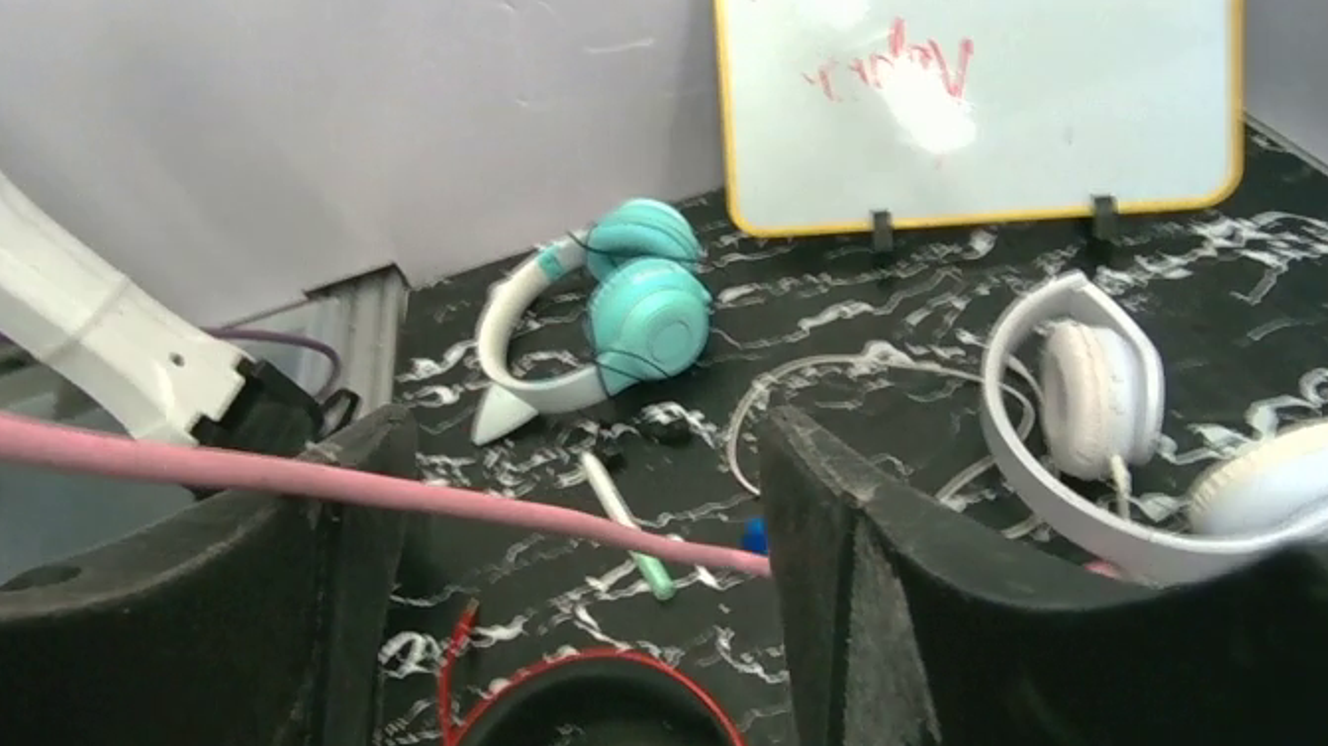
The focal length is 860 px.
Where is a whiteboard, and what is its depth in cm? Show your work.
Position in the image: (976, 36)
Edges: (718, 44), (1241, 14)
Size in the image = sqrt((1241 - 718)^2 + (44 - 14)^2) = 524 px
Real size: about 35.2 cm
Distance from the camera = focal length * real size / size in the image = 860 * 35.2 / 524 = 57.8 cm
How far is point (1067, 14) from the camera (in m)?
0.590
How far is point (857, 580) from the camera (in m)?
0.073
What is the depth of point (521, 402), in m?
0.621
